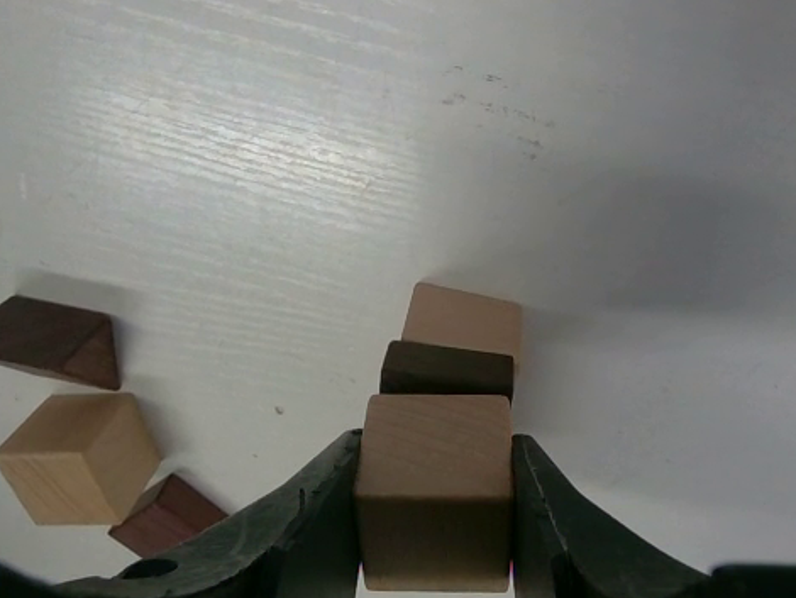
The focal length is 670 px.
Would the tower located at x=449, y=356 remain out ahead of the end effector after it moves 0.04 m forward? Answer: No.
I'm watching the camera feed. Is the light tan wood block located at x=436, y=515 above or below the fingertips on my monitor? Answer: Below.
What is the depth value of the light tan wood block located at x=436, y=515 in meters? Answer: 0.124
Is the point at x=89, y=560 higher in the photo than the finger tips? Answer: No.
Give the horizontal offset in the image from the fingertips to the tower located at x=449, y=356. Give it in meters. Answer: right: 0.002
